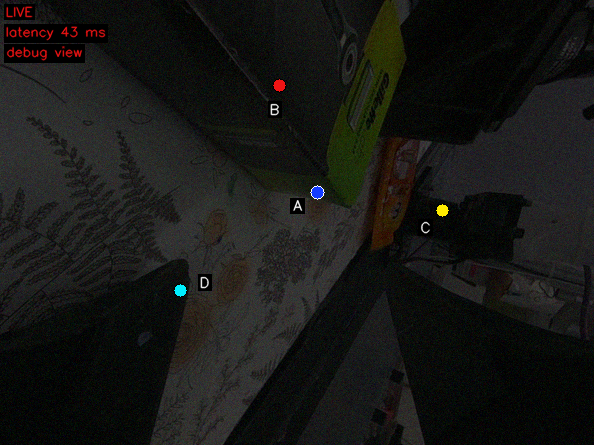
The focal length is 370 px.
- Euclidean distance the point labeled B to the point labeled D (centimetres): 8.4
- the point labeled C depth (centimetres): 51.0
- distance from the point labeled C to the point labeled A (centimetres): 38.6
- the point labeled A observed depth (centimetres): 18.0
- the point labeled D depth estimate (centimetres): 14.0
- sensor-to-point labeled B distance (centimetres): 11.4
